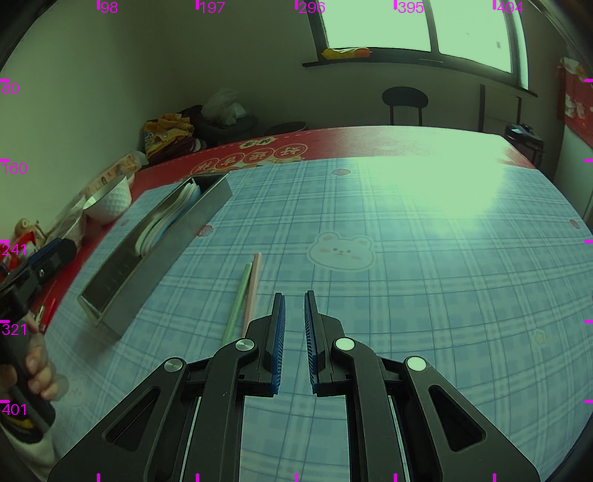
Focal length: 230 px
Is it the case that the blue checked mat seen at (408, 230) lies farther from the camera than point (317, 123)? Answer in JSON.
{"result": false}
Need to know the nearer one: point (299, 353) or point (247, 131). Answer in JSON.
{"result": "point (299, 353)"}
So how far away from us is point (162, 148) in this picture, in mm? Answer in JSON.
{"result_mm": 763}
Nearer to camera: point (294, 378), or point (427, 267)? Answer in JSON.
{"result": "point (294, 378)"}
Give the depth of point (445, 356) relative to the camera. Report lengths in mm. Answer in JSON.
{"result_mm": 126}
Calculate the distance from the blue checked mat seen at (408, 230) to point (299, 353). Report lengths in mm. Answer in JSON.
{"result_mm": 168}
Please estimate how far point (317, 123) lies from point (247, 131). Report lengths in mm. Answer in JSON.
{"result_mm": 389}
